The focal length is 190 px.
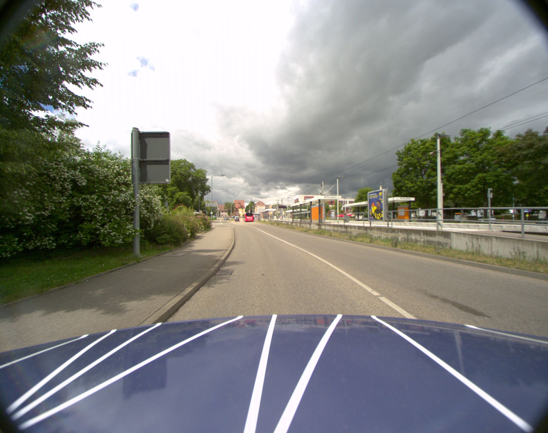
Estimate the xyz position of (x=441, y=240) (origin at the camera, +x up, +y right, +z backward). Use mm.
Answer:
(-861, 6612, -7664)

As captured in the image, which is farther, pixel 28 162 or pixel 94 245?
pixel 94 245

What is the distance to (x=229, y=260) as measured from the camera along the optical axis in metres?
7.87

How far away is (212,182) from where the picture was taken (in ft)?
99.7

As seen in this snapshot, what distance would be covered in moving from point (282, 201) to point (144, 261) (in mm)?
55030

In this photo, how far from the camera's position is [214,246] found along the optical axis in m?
11.0

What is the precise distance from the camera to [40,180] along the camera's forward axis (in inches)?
217

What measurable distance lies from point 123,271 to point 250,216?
178 feet

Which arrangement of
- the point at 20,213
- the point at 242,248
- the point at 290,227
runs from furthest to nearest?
the point at 290,227 > the point at 242,248 > the point at 20,213

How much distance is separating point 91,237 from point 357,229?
539 inches

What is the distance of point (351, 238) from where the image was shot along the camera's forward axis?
1141 centimetres

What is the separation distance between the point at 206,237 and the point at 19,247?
32.7 feet

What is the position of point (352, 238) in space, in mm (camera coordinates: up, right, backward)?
(-1213, 4657, -11599)

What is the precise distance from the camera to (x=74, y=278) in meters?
4.69

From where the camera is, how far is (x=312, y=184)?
3091 cm

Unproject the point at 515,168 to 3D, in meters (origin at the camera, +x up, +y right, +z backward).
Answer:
(5.26, 25.29, -20.27)

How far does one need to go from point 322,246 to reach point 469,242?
5853 mm

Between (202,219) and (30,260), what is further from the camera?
(202,219)

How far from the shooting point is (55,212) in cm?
567

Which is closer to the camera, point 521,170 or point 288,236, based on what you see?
point 288,236

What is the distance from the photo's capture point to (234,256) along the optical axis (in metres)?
8.74

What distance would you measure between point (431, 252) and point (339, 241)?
5.05 m

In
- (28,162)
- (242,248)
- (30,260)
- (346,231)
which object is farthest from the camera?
(346,231)
